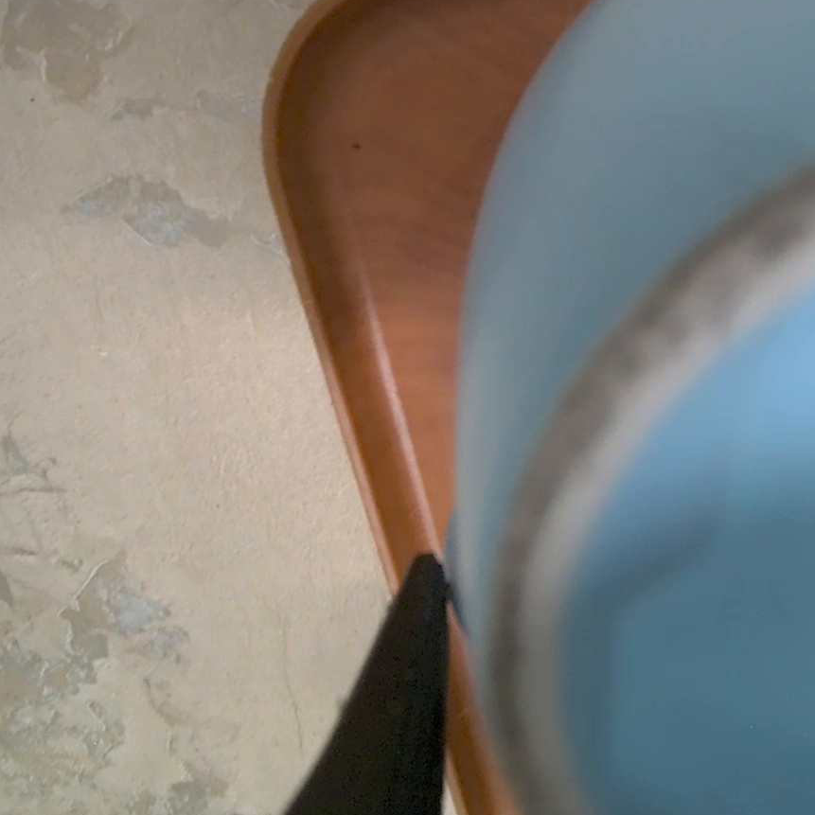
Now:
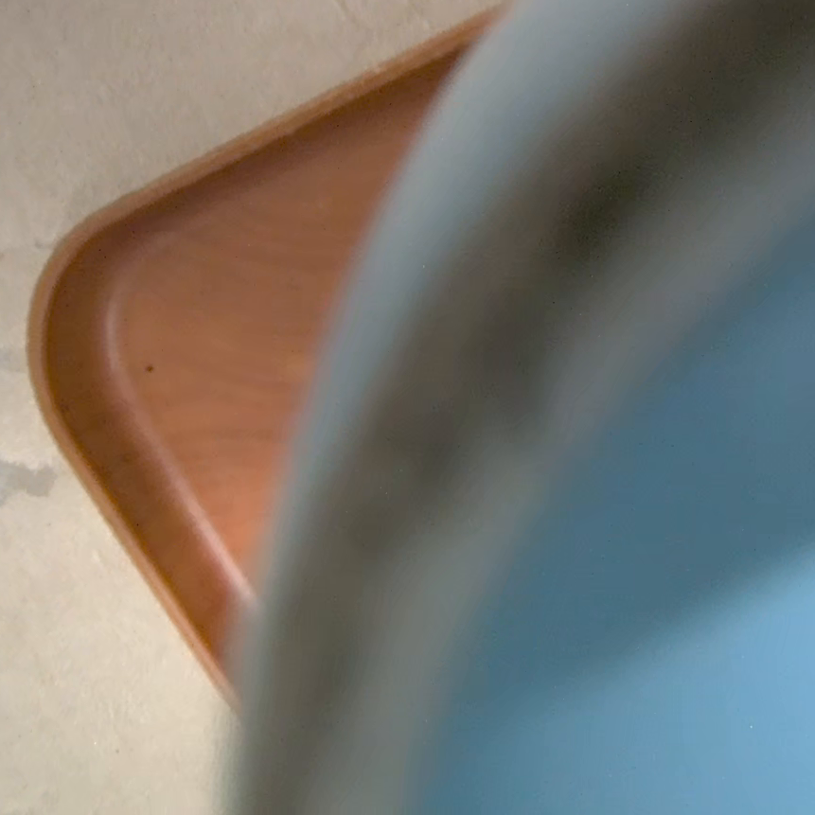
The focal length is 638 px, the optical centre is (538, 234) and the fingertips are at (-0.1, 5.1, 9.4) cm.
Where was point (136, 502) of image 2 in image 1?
[318, 268]
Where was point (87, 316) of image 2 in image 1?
[314, 81]
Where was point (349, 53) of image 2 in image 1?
out of view
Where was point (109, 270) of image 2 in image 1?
[349, 36]
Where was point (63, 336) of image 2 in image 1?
[295, 88]
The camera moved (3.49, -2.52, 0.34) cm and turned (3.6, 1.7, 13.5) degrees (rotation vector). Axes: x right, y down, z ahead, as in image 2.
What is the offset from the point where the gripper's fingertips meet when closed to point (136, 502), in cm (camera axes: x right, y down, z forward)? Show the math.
Same point in image 1: (318, 268)
Lens distortion: small
Without the rotation = (318, 268) rotated by (-3.6, -1.7, -13.5) degrees = (314, 362)
Parallax in x = 314 - 136 = 178 px
Pixels from centre = 314 - 538 = -224 px
Depth = (focal length × move right - pixels from centre × move ahead) / parallax = (638 × 3.49 - (-224) × 0.34) / 178 = (2226.62 - (-76.16)) / 178 = 2302.78 / 178 = 12.9 cm
Right of the camera ≈ -8.1 cm
Down from the camera ≈ 5.1 cm
From the fingertips = (right, down, depth) - fingertips = (-8.1, 5.1, 12.9) - (-0.1, 5.1, 9.4) = (-8.0, 0.0, 3.5) cm
Between the fingers? no
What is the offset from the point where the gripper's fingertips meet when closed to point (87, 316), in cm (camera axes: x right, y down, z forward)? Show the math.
Same point in image 1: (314, 81)
Lens distortion: small
Without the rotation = (314, 81) rotated by (-3.6, -1.7, -13.5) degrees = (270, 179)
Parallax in x = 270 - 87 = 183 px
Pixels from centre = 270 - 538 = -268 px
Depth = (focal length × move right - pixels from centre × move ahead) / parallax = (638 × 3.49 - (-268) × 0.34) / 183 = (2226.62 - (-91.12)) / 183 = 2317.74 / 183 = 12.7 cm
Right of the camera = (x - centre x) × depth / focal length = (87 - 538) × 12.7 / 638 = -9.0 cm
Down from the camera = (y - centre y) × depth / focal length = (316 - 234) × 12.7 / 638 = 1.6 cm
From the fingertips = (right, down, depth) - fingertips = (-9.0, 1.6, 12.7) - (-0.1, 5.1, 9.4) = (-8.9, -3.5, 3.3) cm
Between the fingers? no
